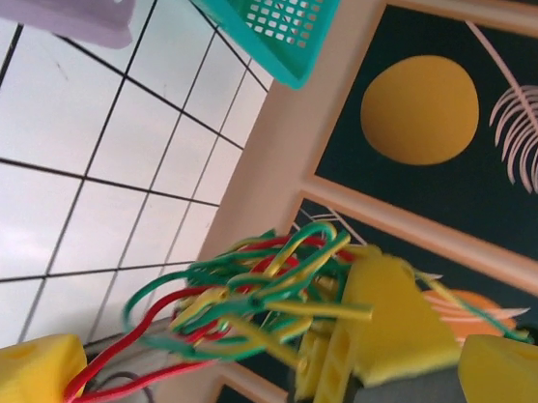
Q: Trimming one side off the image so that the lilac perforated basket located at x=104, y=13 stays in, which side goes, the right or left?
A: right
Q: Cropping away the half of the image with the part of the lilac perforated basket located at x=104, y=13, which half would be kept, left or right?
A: right
